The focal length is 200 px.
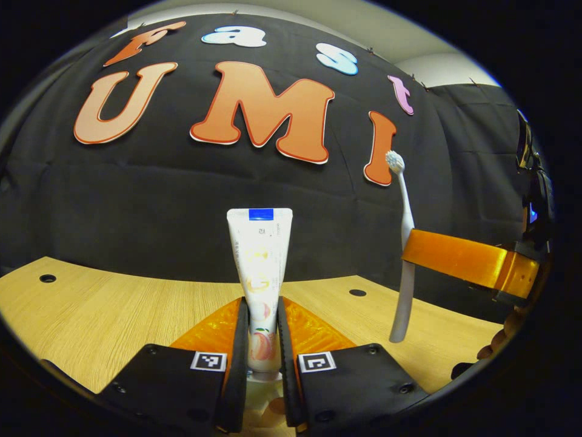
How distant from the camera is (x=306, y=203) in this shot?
534 millimetres

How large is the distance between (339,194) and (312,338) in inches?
21.06

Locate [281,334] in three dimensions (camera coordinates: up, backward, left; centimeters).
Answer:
(-7.2, -8.9, 0.3)

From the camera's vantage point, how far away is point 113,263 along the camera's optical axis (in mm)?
328

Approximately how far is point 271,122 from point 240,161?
0.147 meters

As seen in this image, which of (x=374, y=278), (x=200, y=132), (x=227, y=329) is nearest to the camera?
(x=227, y=329)

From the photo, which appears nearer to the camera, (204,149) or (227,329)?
(227,329)

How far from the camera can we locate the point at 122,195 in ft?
1.051

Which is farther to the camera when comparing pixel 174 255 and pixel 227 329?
pixel 174 255

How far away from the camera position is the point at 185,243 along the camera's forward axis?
0.412 m

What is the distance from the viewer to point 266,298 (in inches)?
4.46

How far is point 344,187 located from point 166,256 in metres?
0.549

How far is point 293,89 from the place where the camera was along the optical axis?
45.7cm

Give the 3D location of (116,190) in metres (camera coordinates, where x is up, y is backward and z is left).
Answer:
(0.079, -0.309, 0.400)

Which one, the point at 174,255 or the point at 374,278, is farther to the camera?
the point at 374,278

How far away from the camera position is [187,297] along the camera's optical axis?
1.167 feet

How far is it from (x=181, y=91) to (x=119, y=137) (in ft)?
0.675

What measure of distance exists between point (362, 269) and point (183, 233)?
2.089 ft

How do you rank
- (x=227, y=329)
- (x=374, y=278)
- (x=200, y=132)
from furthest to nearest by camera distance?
1. (x=374, y=278)
2. (x=200, y=132)
3. (x=227, y=329)

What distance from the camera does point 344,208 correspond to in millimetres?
596

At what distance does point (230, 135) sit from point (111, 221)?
1.241ft

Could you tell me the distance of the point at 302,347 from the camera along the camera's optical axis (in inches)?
2.94

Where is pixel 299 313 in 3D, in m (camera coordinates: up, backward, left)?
(-0.071, -0.115, -0.008)
